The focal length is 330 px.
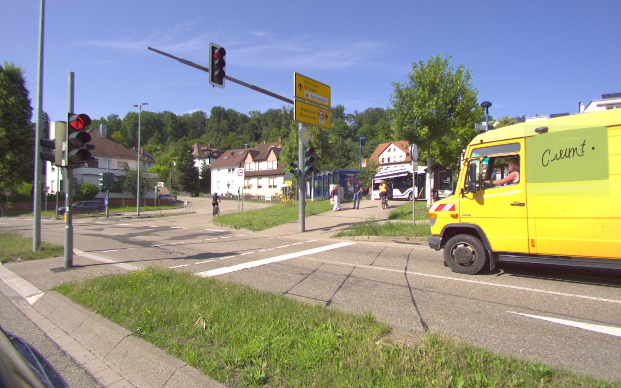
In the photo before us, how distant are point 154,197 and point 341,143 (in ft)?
114

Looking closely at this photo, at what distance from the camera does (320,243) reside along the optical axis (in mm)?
11640

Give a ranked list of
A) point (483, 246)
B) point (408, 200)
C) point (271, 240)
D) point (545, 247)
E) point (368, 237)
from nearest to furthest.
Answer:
point (545, 247) → point (483, 246) → point (368, 237) → point (271, 240) → point (408, 200)

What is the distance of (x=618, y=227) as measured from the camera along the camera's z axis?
500 cm

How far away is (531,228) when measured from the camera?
5.66 meters

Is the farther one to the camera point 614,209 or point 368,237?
point 368,237

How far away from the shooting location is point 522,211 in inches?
225

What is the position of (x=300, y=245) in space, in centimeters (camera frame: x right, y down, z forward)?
(-34, 164, 1084)

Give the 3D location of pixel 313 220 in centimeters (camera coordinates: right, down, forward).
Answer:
(14, 145, 1877)

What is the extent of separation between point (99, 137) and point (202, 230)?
45131 mm

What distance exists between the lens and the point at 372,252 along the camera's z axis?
925 centimetres

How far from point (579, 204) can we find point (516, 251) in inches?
44.9

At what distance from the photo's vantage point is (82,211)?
33.2 metres

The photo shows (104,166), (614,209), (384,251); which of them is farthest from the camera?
(104,166)

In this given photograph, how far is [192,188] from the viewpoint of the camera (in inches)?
3065

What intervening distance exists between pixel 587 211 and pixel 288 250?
699 cm

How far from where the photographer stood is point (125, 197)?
1835 inches

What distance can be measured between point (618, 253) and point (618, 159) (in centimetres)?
133

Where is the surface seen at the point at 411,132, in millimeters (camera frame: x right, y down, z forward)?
(5017, -2985, 16753)

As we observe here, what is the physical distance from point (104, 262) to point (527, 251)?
31.1ft

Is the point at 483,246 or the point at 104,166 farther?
the point at 104,166

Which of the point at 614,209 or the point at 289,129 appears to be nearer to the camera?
the point at 614,209

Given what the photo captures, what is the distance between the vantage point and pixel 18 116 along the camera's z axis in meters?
37.5
